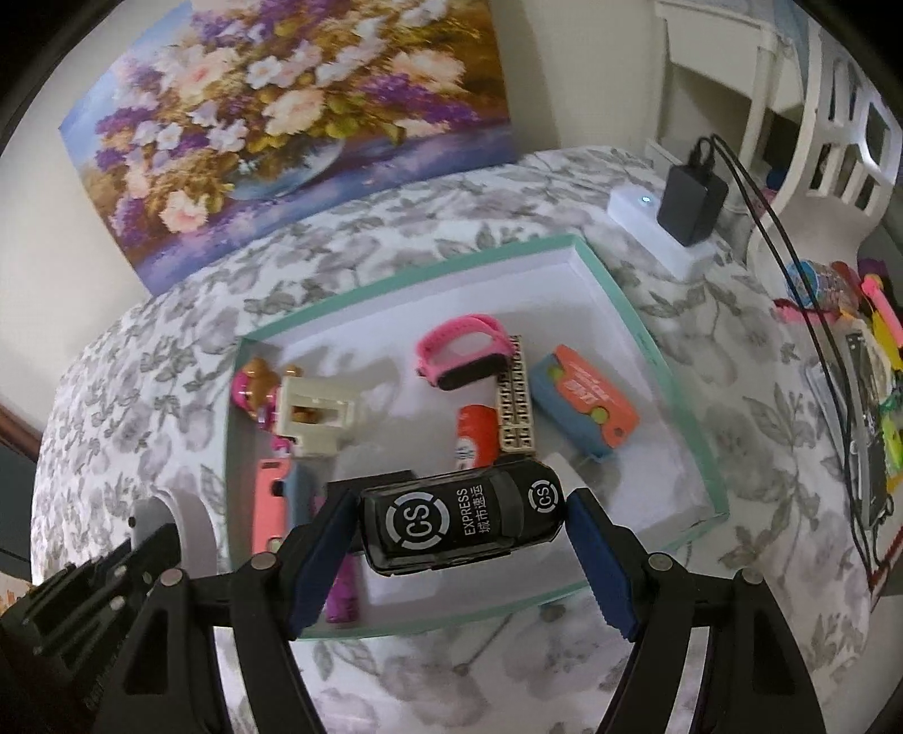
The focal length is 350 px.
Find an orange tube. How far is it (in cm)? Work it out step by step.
Location: (474, 435)
Edge pixels: (457, 437), (499, 435)
Apparent span = sqrt((499 - 457)**2 + (437 - 435)**2) = 42 px
Real span ~ 2.3 cm
Distance = focal length * real span / apparent span = 350 * 2.3 / 42 = 19.2 cm
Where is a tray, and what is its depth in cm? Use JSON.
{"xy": [627, 317], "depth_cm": 21.5}
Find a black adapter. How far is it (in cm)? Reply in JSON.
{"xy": [692, 204], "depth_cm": 19.6}
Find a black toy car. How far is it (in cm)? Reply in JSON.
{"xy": [441, 525], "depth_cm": 9.8}
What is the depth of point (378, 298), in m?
0.261
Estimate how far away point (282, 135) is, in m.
0.282
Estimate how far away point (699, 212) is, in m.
0.195
